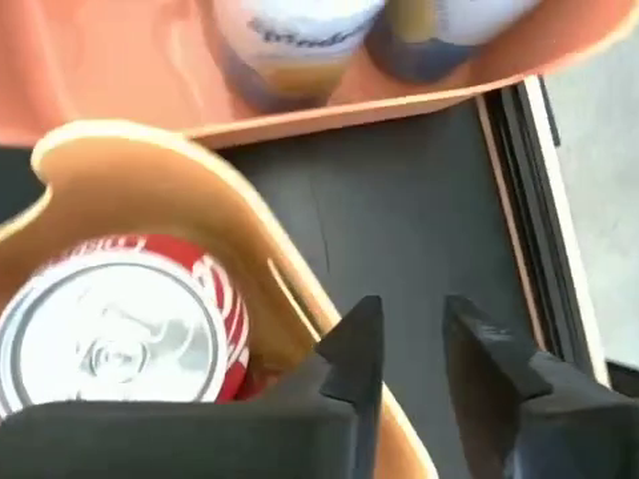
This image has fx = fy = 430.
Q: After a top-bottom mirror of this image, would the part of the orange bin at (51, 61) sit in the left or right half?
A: left
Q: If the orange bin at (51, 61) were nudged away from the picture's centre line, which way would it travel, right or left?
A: left
